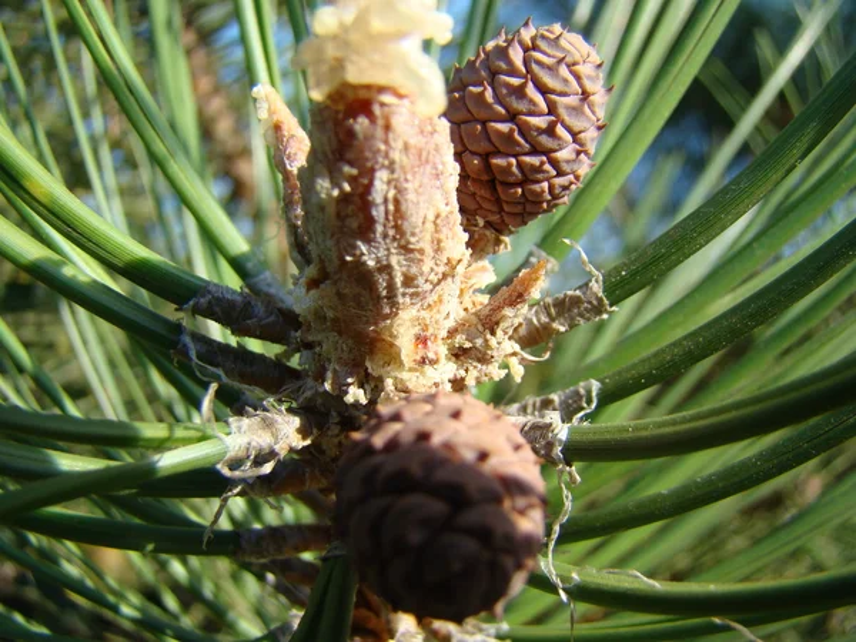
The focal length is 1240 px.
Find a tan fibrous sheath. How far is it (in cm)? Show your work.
Position in the image: (380, 238)
Edge pixels: (374, 87), (388, 384)
Span in pixels = √((388 - 374)² + (384 - 87)²) = 297 px
Real span ≈ 2.2 cm
Depth = focal length · real span / span in pixels = 1240 · 2.2 / 297 = 9.2 cm
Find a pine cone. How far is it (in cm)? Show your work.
Position in the image: (440, 507)
Edge pixels: (414, 395), (465, 615)
Span in pixels = √((465 - 414)² + (615 - 395)²) = 226 px
Real span ≈ 1.5 cm
Depth = focal length · real span / span in pixels = 1240 · 1.5 / 226 = 8.2 cm
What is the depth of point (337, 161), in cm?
8.7
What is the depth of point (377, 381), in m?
0.10
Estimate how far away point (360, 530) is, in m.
0.08
